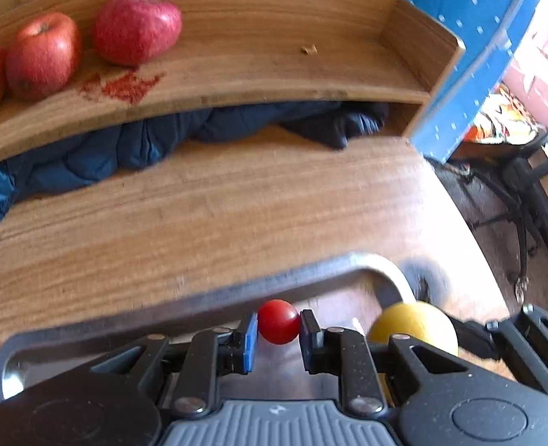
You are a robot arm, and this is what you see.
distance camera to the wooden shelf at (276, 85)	8.2 inches
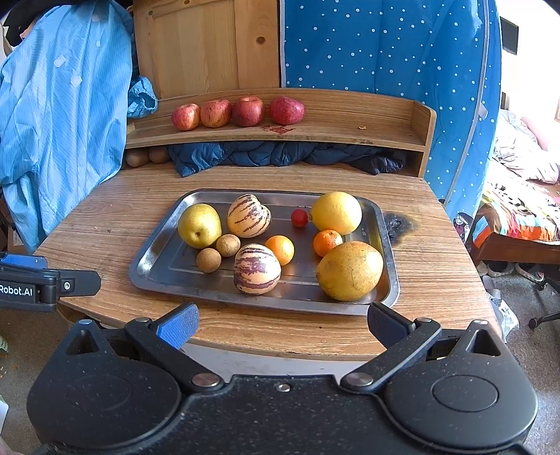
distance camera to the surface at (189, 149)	18.6 inches
